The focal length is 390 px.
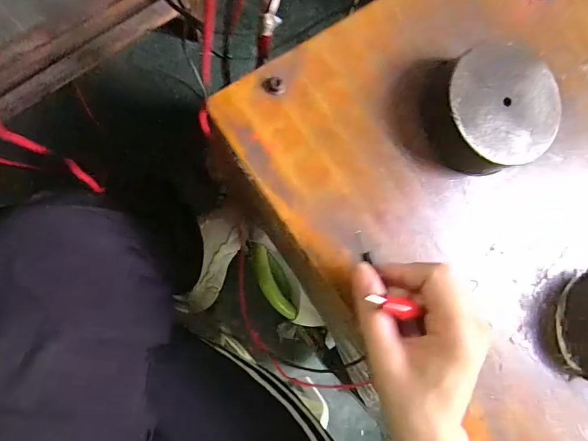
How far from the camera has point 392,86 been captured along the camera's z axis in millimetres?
296

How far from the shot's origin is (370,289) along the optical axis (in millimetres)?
240

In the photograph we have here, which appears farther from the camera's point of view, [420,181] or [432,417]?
[420,181]

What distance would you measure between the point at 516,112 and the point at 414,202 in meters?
0.094

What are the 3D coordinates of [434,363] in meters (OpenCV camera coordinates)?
(0.081, 0.082, 0.223)

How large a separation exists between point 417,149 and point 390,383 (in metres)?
0.172

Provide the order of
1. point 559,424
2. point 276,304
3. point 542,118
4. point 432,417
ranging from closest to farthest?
point 432,417 → point 542,118 → point 559,424 → point 276,304

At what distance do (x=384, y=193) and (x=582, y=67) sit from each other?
22.3cm

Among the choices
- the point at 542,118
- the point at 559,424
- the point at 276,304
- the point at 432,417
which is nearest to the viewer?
the point at 432,417

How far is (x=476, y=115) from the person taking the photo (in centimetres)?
27.0

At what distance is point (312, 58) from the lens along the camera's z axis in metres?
0.286

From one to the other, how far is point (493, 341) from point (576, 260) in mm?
103

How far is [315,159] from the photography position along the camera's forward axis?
0.936 feet

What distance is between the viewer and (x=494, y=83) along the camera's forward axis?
274 millimetres

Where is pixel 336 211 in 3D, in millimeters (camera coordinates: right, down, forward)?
(31, -7, 286)

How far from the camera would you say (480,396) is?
0.299 m

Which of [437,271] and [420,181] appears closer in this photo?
[437,271]

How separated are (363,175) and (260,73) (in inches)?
4.16

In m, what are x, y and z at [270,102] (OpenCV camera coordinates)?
(-0.017, -0.085, 0.279)

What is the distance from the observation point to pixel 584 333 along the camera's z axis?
29.8 cm

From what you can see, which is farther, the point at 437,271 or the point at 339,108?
the point at 339,108

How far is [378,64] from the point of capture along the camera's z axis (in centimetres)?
29.3

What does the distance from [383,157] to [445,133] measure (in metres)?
0.056
